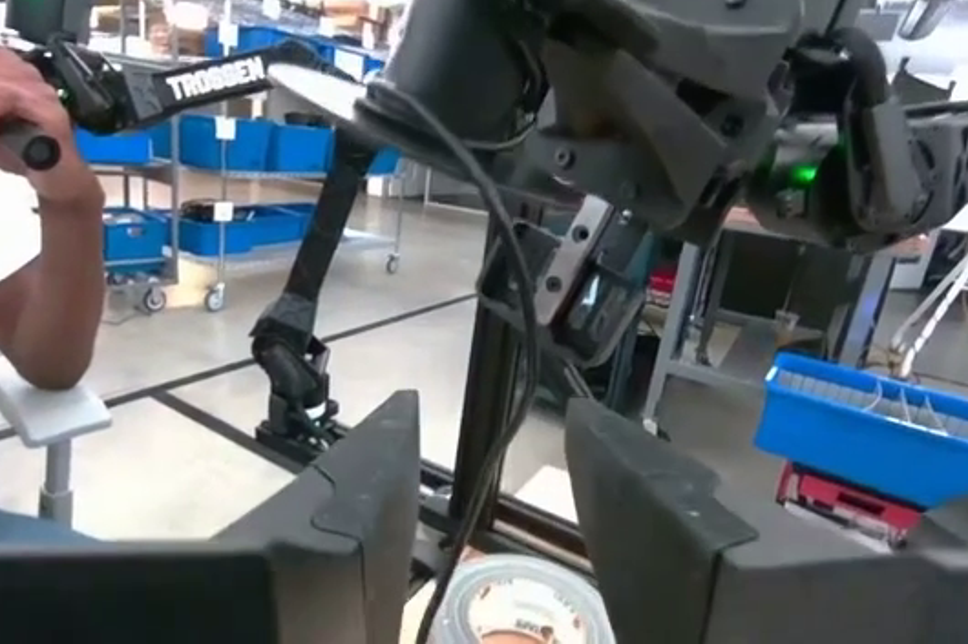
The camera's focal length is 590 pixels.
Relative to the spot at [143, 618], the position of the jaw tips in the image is higher.
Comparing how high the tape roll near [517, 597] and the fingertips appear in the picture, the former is lower.
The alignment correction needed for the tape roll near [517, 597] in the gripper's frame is 4.6 cm right and 29.3 cm down.
